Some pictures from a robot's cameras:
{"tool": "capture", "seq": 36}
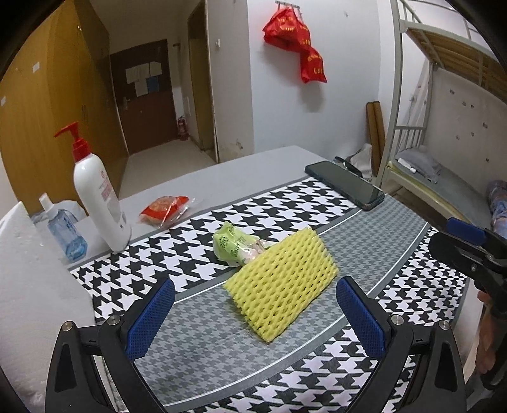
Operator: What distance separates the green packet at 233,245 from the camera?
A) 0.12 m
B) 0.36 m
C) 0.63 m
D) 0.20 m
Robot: D
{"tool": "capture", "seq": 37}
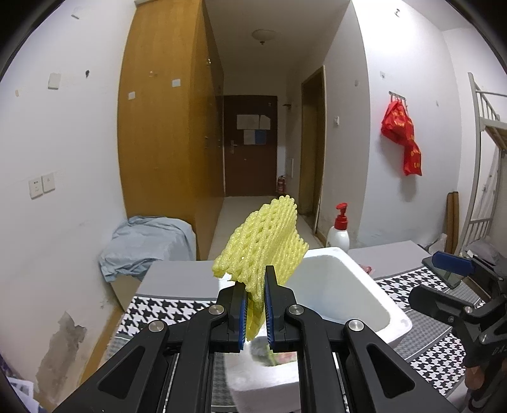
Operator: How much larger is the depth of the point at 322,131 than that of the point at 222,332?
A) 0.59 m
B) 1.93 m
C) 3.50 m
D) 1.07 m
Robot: B
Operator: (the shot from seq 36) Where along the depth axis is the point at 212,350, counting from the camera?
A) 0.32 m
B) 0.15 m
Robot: B
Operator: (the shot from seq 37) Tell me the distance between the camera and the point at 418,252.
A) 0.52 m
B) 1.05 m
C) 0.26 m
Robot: A
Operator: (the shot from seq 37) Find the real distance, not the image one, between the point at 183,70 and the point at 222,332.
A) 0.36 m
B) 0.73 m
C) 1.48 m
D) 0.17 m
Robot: C
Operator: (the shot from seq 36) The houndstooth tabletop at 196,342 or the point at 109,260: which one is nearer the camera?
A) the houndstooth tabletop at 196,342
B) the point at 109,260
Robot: A
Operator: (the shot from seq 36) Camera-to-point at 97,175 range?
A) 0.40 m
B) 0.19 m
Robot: B
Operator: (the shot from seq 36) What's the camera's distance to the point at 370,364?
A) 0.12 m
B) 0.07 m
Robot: A
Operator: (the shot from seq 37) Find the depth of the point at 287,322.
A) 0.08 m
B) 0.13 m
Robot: A
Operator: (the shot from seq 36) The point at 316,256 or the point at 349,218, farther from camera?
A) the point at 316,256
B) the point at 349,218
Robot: B
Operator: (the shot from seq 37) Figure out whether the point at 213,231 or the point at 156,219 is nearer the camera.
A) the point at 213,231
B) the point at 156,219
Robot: B
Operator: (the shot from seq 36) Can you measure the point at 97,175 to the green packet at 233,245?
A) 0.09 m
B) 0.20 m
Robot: B
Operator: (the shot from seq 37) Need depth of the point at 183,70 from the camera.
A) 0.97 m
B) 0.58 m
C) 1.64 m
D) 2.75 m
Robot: A
